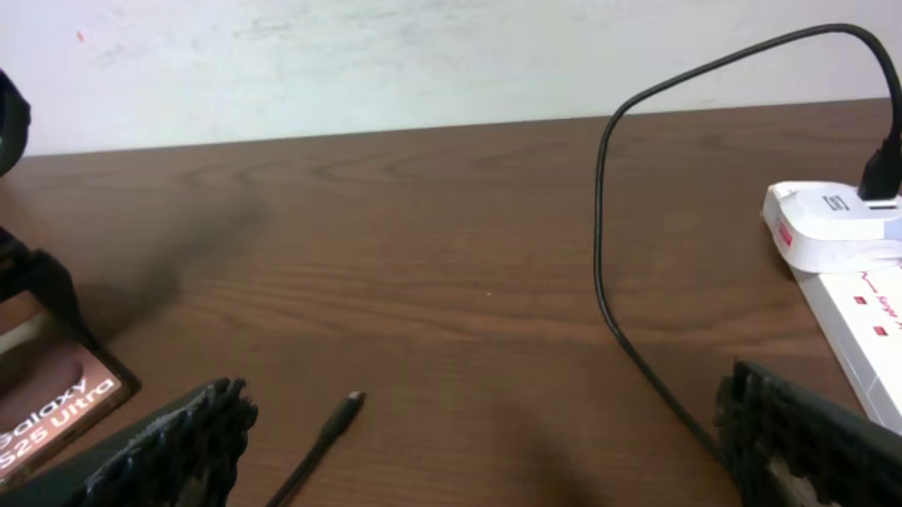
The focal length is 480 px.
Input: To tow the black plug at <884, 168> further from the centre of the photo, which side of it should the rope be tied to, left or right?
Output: right
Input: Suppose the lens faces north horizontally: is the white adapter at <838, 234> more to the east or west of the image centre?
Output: east
